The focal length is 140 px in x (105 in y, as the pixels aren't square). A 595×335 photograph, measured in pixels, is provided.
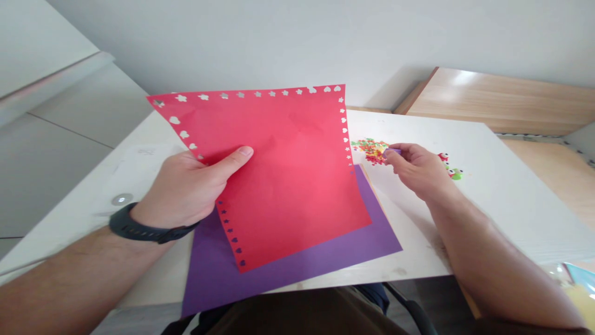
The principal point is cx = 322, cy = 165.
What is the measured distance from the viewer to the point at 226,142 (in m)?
0.181

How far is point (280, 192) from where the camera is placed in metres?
0.211

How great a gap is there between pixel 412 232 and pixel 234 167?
31.7cm

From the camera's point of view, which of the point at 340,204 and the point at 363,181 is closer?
the point at 340,204

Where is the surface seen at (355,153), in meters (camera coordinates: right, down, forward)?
(0.078, -0.037, 0.346)

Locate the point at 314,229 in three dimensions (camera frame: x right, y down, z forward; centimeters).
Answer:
(-1.2, 13.1, 22.2)

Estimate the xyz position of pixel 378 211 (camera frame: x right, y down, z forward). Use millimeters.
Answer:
(103, 113, 269)

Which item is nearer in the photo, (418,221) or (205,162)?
(205,162)

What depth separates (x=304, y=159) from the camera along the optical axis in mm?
222

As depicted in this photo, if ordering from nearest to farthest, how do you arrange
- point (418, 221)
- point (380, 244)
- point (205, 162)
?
point (205, 162), point (380, 244), point (418, 221)

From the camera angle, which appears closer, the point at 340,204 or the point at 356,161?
the point at 340,204

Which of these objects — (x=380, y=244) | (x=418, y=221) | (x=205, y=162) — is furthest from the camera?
(x=418, y=221)

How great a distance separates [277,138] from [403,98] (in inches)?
38.79

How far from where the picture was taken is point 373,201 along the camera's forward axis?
0.279 metres

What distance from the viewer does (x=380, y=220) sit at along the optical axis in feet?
0.849

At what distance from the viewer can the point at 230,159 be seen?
0.170m

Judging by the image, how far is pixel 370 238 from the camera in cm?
23.6

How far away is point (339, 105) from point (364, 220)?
0.810 ft

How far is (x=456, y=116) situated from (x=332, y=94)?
3.715 ft

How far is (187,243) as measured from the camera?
7.71 inches

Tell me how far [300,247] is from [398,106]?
1.055 m

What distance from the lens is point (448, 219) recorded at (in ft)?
0.683

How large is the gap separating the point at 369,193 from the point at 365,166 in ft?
0.264
